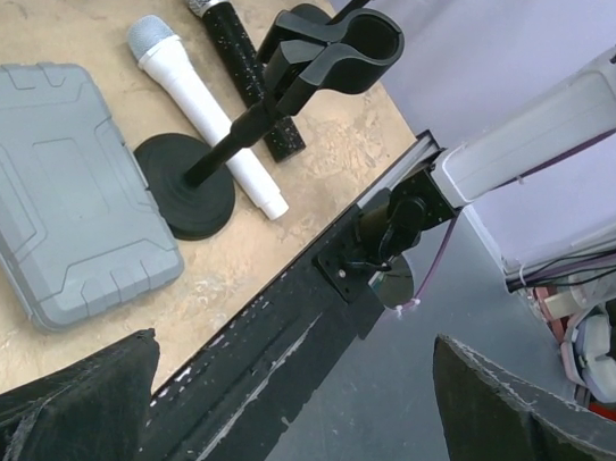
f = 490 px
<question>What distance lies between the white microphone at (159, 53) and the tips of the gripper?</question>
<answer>About 40.9 centimetres.</answer>
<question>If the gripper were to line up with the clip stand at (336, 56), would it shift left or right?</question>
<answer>Right.</answer>
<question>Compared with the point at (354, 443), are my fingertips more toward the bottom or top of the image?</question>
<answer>Top.</answer>
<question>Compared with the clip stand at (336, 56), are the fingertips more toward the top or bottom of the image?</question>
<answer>Bottom.</answer>
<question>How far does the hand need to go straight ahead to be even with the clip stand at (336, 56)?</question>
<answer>About 21.9 centimetres.</answer>
